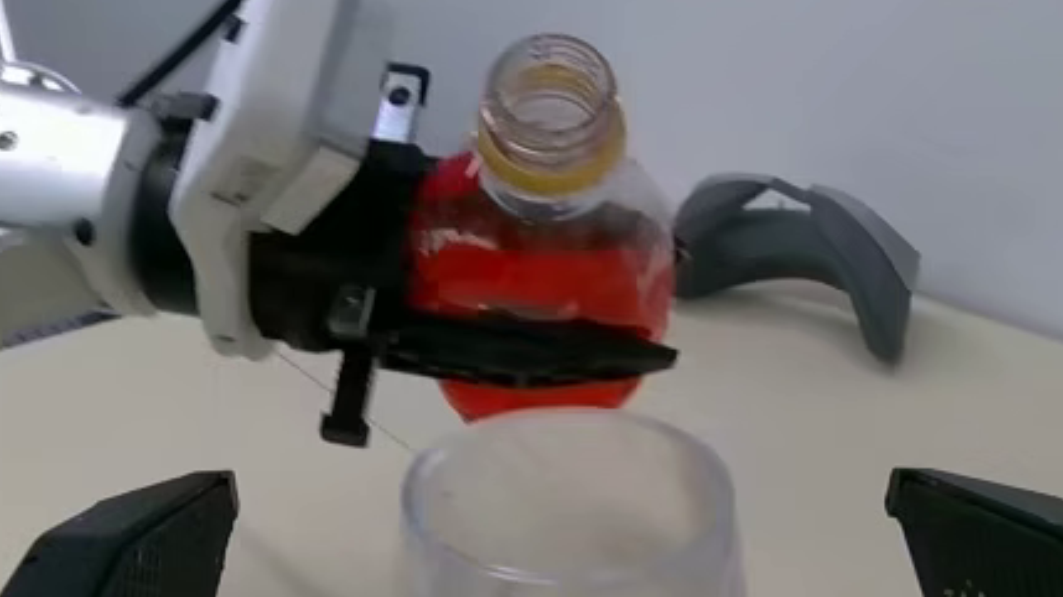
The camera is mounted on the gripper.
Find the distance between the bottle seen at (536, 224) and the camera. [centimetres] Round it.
About 22 cm.

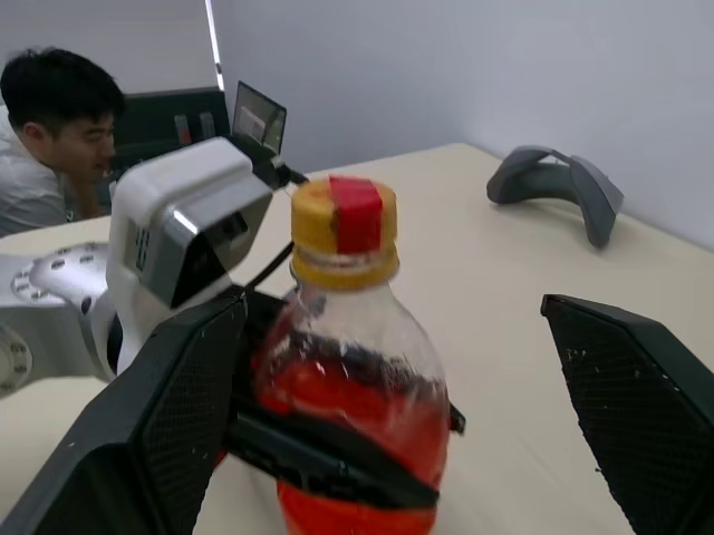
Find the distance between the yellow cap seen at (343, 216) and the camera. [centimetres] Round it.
About 10 cm.

